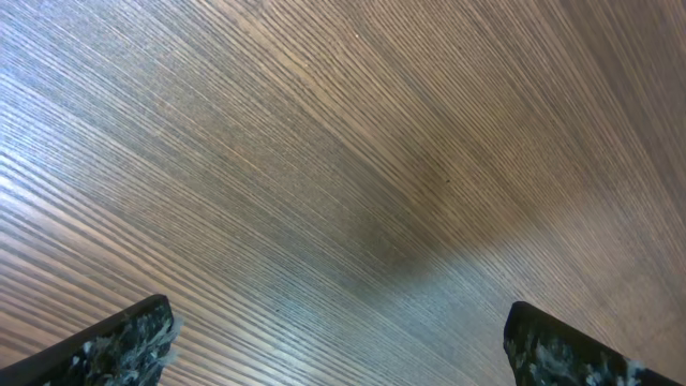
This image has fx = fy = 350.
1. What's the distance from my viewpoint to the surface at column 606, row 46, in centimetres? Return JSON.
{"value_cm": 23.1}
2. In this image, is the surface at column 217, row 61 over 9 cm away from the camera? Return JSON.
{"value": true}
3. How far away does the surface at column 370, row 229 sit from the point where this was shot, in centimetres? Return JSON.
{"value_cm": 24.2}
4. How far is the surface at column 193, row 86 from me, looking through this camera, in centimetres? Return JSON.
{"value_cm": 18.7}
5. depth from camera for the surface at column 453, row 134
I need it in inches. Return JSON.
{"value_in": 9.1}
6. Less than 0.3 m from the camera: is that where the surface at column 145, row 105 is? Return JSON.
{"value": true}
